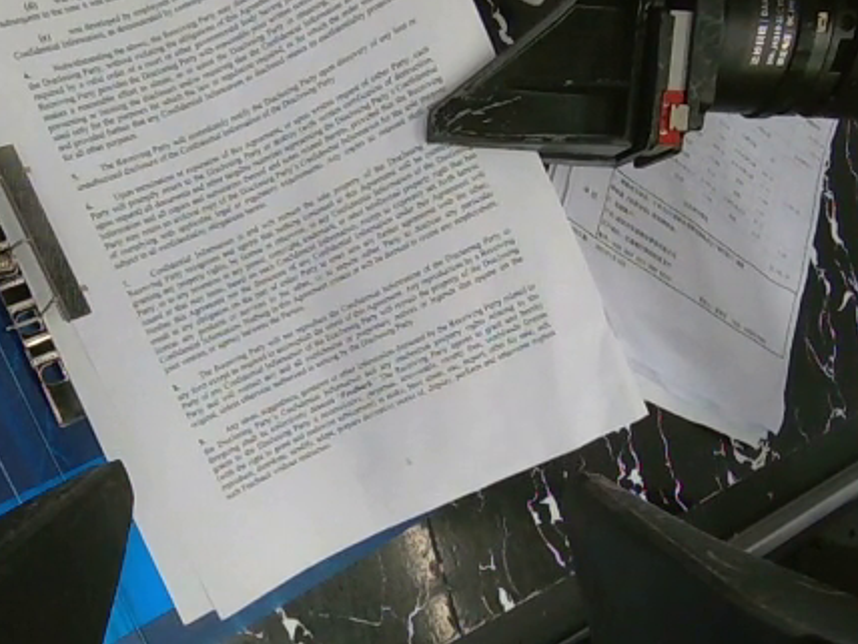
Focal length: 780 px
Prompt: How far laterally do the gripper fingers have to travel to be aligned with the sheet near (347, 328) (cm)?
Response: Left by 0.6 cm

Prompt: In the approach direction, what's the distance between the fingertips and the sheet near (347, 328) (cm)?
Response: 18.1 cm

